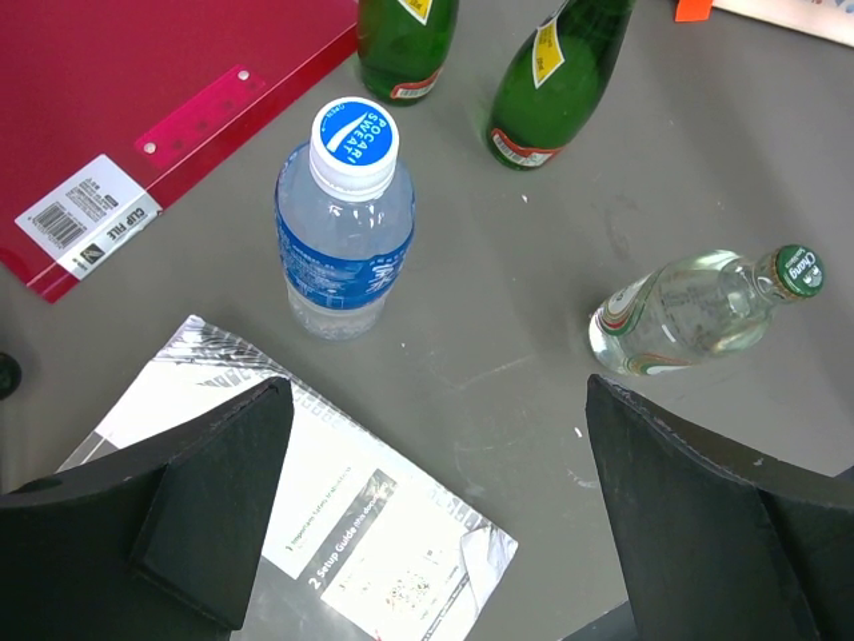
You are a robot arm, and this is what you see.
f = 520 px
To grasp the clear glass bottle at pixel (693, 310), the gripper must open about 59 millimetres.
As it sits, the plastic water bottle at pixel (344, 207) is 207 millimetres tall.
